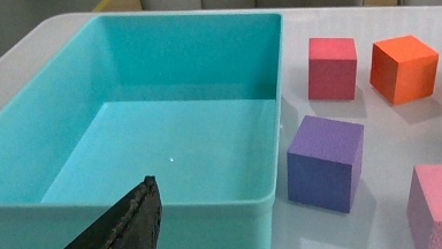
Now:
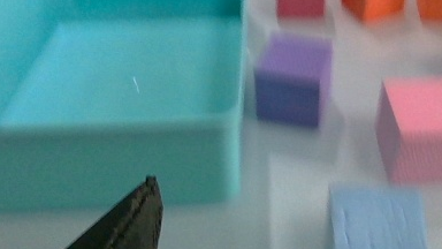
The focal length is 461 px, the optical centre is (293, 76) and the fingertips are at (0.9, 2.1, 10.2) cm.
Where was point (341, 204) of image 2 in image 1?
out of view
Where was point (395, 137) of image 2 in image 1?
[428, 224]
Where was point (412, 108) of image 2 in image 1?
out of view
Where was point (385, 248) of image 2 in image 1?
out of view
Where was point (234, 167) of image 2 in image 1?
out of view
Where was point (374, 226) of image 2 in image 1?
out of view
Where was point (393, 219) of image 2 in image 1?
out of view
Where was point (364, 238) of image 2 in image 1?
out of view
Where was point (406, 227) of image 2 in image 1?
out of view
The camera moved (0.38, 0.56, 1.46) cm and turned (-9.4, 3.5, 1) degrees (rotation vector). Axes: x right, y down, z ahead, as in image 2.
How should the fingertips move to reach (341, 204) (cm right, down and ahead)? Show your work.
Match in image 1: out of view, so can't triangulate
Estimated depth ≈ 29.1 cm
Right of the camera = (x - centre x) · depth / focal length = (341 - 293) · 29.1 / 461 = 3.0 cm
Down from the camera = (y - centre y) · depth / focal length = (204 - 76) · 29.1 / 461 = 8.1 cm
Offset = (right, down, depth) - fingertips = (3.0, 8.1, 29.1) - (0.9, 2.1, 10.2) = (2.1, 6.0, 18.9) cm
Would the fingertips close on that exact spot? no
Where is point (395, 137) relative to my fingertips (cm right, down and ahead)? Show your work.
Match in image 1: (428, 224)
Lens distortion: small
Without the rotation = (428, 224) rotated by (9.4, -3.5, -1) degrees = (395, 140)
Disparity in y = 140 - 137 = 3 px, too small to triangulate
Estimated depth ≈ 35.1 cm
Right of the camera = (x - centre x) · depth / focal length = (395 - 293) · 35.1 / 461 = 7.8 cm
Down from the camera = (y - centre y) · depth / focal length = (137 - 76) · 35.1 / 461 = 4.6 cm
Offset = (right, down, depth) - fingertips = (7.8, 4.6, 35.1) - (0.9, 2.1, 10.2) = (6.9, 2.5, 24.9) cm
Would the fingertips close on that exact spot? no
